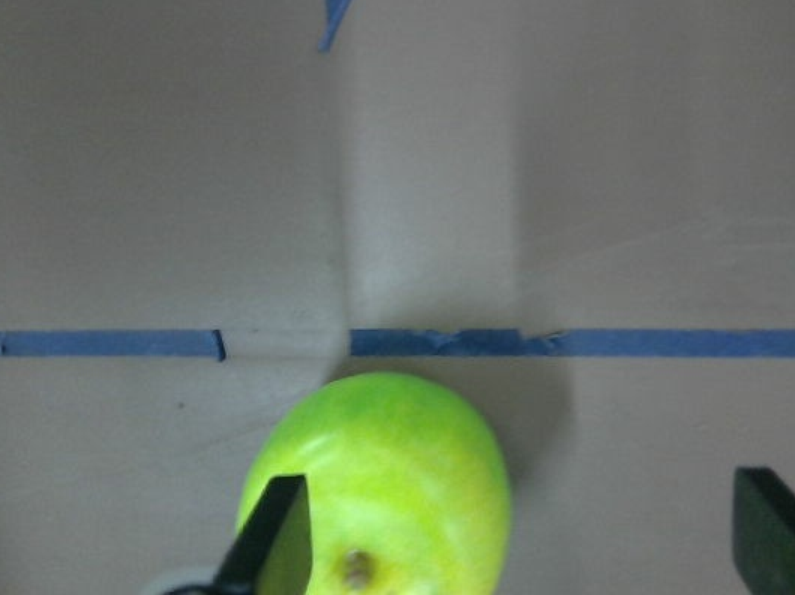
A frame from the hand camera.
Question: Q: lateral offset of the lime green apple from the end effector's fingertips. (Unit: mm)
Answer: Probably 30 mm left.

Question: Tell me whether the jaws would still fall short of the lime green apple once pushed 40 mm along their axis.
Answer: Nope.

